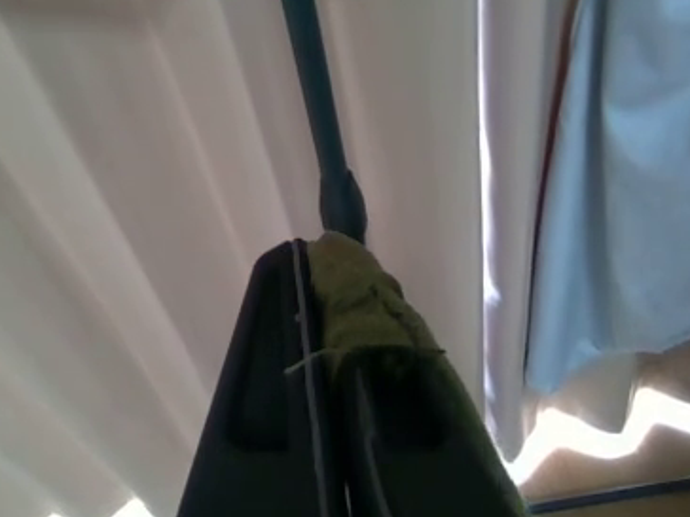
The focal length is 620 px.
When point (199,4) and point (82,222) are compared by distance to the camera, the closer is point (199,4).
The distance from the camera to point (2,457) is 97.5 centimeters.
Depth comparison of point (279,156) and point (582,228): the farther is point (582,228).
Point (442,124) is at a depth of 67.3 centimeters.
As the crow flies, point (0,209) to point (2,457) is 53.3 centimeters.
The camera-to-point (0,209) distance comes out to 66.7 centimeters.
